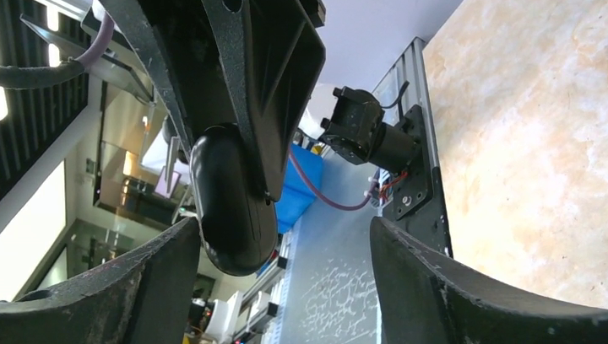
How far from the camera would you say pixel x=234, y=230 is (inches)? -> Depth: 5.7 in.
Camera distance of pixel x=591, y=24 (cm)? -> 34.5 cm, roughly.
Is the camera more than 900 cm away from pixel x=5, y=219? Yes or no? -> no
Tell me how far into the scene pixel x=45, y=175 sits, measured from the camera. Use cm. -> It's 390.3 cm away.
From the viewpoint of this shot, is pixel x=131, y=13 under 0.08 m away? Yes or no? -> no
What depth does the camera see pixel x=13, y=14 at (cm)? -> That's 269.0 cm.
